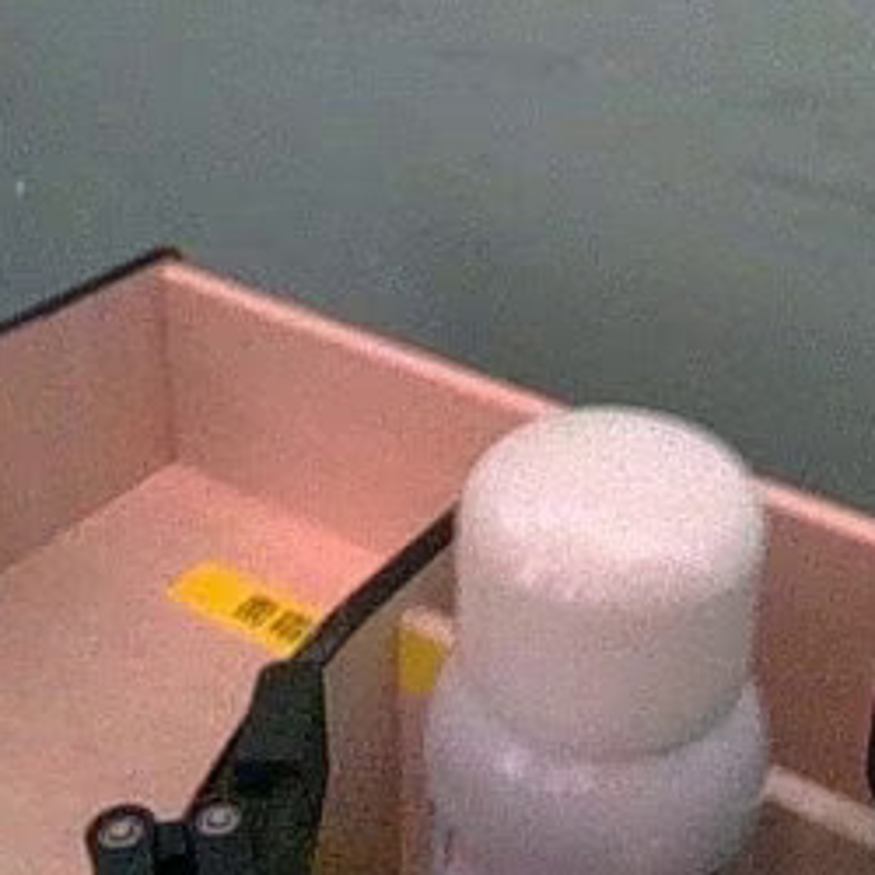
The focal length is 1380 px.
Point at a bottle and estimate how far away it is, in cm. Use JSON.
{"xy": [589, 621], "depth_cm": 14.6}
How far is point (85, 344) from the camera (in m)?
0.30
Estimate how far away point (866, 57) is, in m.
0.29
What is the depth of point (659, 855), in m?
0.16
